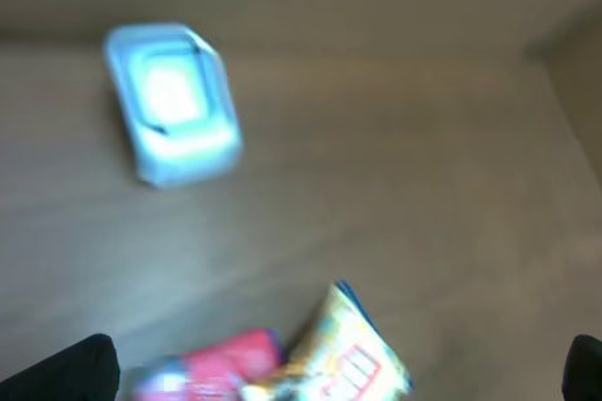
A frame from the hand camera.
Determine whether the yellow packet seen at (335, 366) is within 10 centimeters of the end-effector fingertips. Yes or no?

No.

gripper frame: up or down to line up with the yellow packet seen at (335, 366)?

Down.

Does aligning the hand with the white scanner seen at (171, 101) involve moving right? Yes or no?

No.

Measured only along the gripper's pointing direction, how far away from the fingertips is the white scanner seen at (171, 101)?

31.7 centimeters.

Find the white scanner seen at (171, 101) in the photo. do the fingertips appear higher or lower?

Lower.

